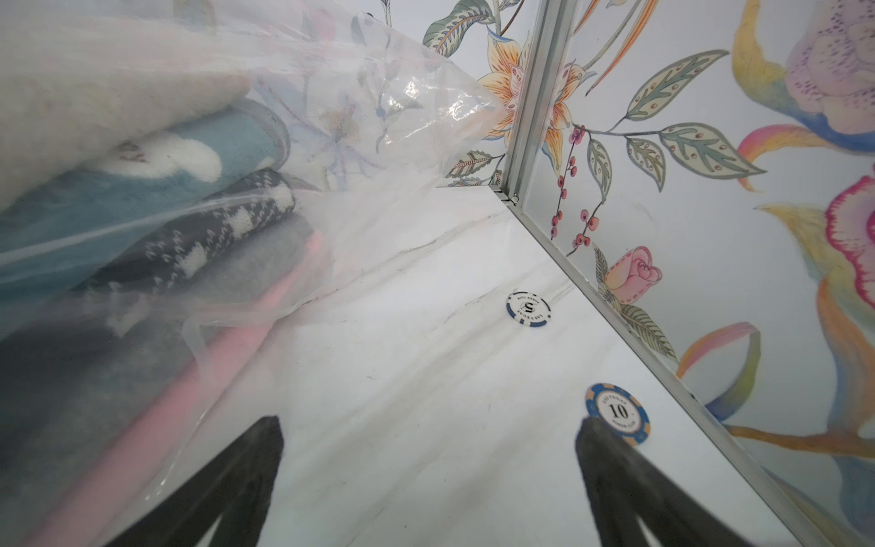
> Find the left/right offset of the blue-and-orange poker chip seen at (618, 412) relative to the tips of the gripper. In metres, please.
right: 0.131
> How far ahead along the tool axis is the blue-and-orange poker chip seen at (618, 412) from the TCP, in metres? Just the number.
0.084
